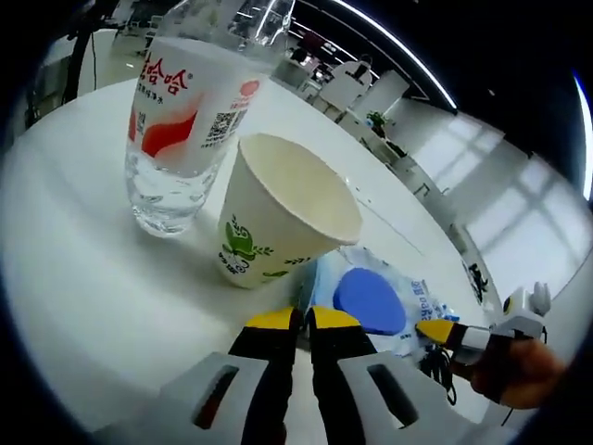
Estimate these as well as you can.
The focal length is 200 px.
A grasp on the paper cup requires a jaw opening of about 7 cm.
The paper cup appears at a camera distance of 7 cm.
